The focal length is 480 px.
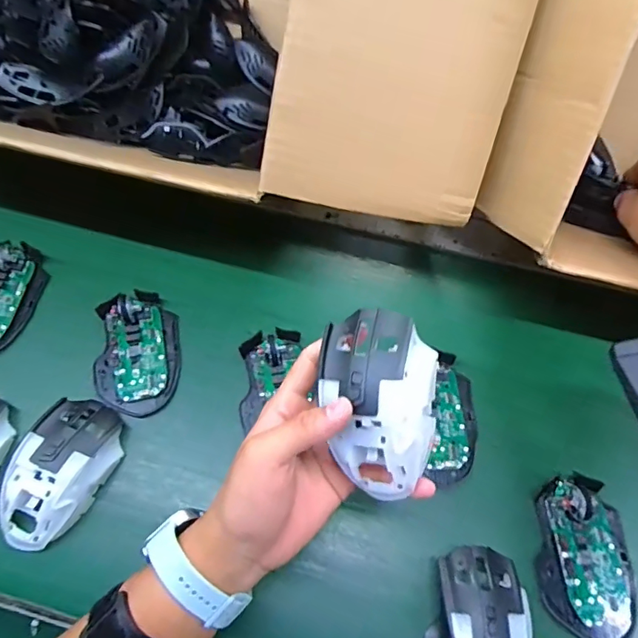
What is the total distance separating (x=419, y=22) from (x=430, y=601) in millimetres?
437

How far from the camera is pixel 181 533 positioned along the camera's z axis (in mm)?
309

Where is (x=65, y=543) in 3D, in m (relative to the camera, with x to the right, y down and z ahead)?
(-0.200, 0.178, 0.383)

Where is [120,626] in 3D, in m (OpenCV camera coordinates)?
(-0.116, 0.179, 0.282)

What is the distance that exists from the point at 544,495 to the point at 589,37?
1.114 ft

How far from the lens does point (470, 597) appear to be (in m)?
0.338

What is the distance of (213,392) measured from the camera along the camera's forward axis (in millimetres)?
427

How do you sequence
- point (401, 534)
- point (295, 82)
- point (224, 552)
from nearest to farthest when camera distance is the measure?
point (224, 552), point (295, 82), point (401, 534)

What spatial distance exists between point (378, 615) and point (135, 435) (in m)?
0.241

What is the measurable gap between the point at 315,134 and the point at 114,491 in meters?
0.323

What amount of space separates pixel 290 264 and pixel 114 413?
20.6 cm

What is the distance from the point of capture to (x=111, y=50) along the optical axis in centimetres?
45.8

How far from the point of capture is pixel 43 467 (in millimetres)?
366

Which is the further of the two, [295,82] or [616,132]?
[616,132]

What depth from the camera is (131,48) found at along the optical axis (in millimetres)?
460

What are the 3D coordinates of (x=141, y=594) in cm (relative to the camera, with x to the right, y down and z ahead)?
(-10.6, 16.5, 29.0)

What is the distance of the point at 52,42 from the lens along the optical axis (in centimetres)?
45.5

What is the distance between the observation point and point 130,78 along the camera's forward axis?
470 mm

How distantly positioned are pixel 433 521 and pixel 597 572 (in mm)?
125

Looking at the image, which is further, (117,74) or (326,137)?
(117,74)

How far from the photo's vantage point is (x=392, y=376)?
27.7 cm

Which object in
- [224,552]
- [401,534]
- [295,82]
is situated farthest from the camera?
[401,534]
